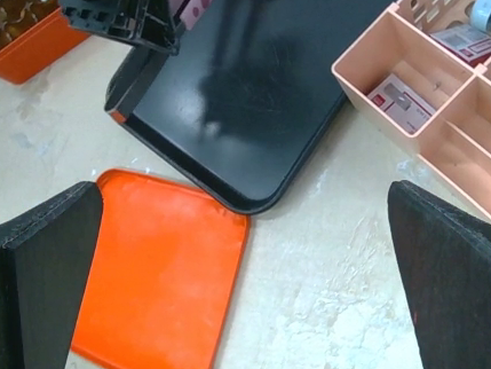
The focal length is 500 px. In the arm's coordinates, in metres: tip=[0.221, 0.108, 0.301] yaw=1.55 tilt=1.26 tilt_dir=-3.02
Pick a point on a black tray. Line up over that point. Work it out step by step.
Black tray: at (230, 106)
Going straight down, the gripper lands at: (388, 266)
Offset right in the picture ≈ -0.142 m
Offset up in the picture ≈ 0.164 m
Picture right, in the arm's axes = (cos(yaw), sin(yaw)) = (cos(1.55), sin(1.55)) = (0.021, 1.000)
Picture up, in the arm's axes = (-sin(yaw), cos(yaw)) = (-1.000, 0.021)
Move = offset right · picture right + offset up · picture up = -0.142 · (0.021, 1.000) + 0.164 · (-1.000, 0.021) = (-0.167, -0.139) m
New position = tip + move = (0.221, 0.108) + (-0.167, -0.139) = (0.054, -0.031) m
Length of the move = √((-0.167)² + (-0.139)²) = 0.217 m
Already lined up (within 0.02 m)? 0.217 ≥ 0.02, so no
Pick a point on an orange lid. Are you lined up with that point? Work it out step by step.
Orange lid: at (173, 235)
Going straight down, the gripper lands at: (388, 266)
Offset right in the picture ≈ -0.203 m
Offset up in the picture ≈ 0.037 m
Picture right, in the arm's axes = (cos(yaw), sin(yaw)) = (cos(1.55), sin(1.55)) = (0.021, 1.000)
Picture up, in the arm's axes = (-sin(yaw), cos(yaw)) = (-1.000, 0.021)
Move = offset right · picture right + offset up · picture up = -0.203 · (0.021, 1.000) + 0.037 · (-1.000, 0.021) = (-0.041, -0.202) m
New position = tip + move = (0.221, 0.108) + (-0.041, -0.202) = (0.180, -0.094) m
Length of the move = √((-0.041)² + (-0.202)²) = 0.206 m
Lined up (within 0.02 m)? 0.206 ≥ 0.02, so no
